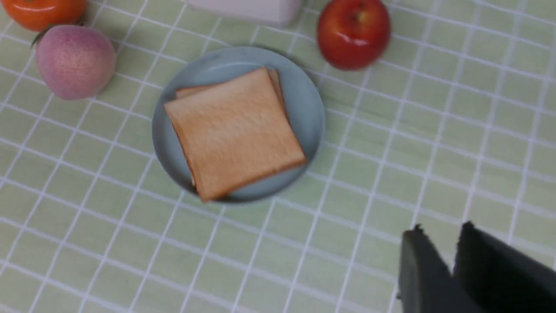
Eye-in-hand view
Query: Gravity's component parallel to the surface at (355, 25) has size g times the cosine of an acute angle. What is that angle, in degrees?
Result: 73 degrees
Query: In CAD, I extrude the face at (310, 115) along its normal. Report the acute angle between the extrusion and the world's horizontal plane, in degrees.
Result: 64 degrees
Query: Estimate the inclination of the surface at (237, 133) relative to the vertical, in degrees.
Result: 89 degrees
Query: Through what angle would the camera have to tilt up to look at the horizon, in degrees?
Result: 72 degrees
